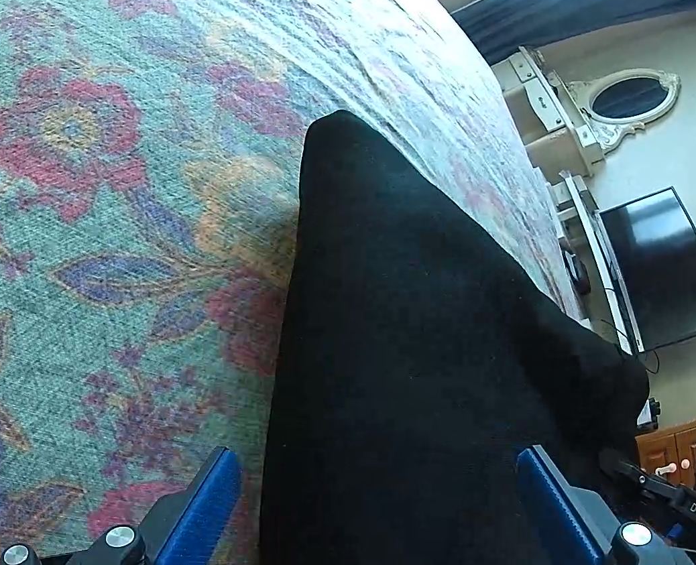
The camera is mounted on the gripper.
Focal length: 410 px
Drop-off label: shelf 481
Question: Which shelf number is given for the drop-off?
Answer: Shelf 481

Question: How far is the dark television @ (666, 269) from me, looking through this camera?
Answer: 5.5 ft

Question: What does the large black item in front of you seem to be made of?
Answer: Soft fabric

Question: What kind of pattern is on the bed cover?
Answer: A colourful floral pattern

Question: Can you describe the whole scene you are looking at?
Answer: I'm looking at a black cloth item lying on a green bedspread with red, yellow and purple flowers. The view is tilted, and beyond the bed there are a dark screen on the right, an ornate white oval mirror and some pale furniture. Blue-padded gripper fingers show at the bottom of the view.

